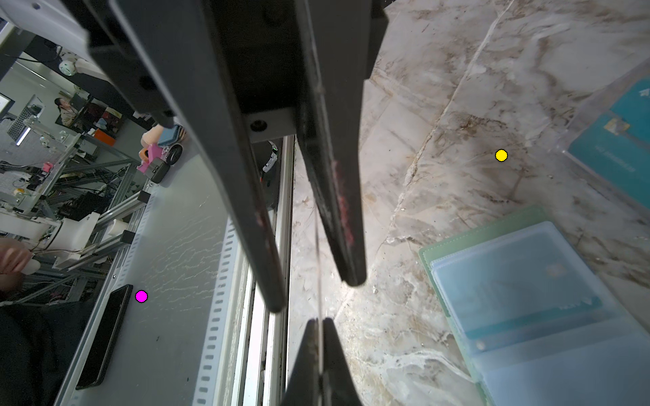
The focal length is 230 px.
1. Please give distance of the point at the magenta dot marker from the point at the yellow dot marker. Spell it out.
Sixty-three centimetres.
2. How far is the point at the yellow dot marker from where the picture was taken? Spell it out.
Twenty-three centimetres.
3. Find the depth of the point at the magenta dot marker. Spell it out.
Forty-six centimetres.
